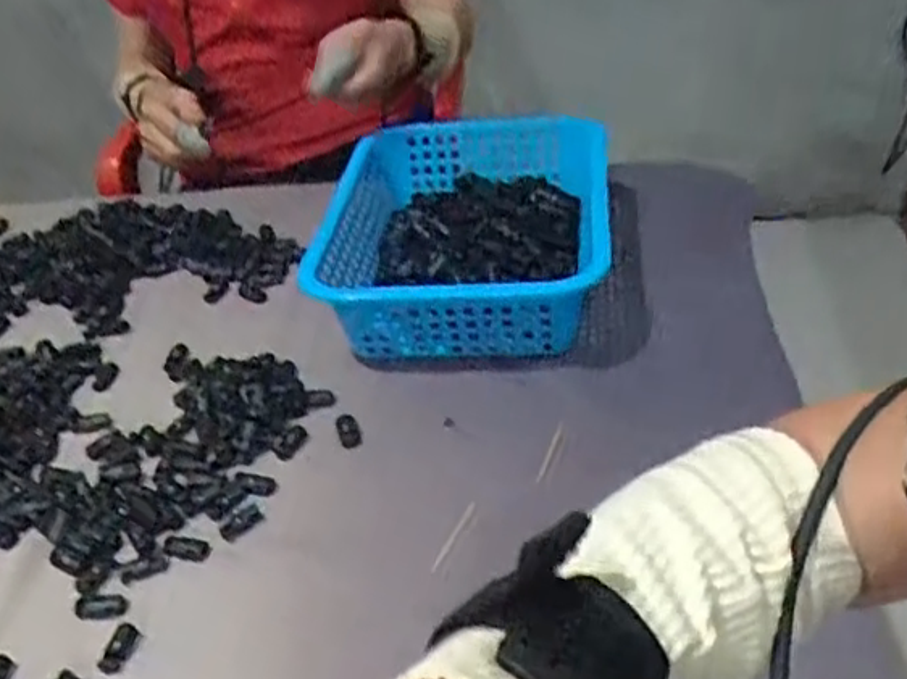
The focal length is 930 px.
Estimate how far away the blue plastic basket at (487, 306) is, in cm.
75.2
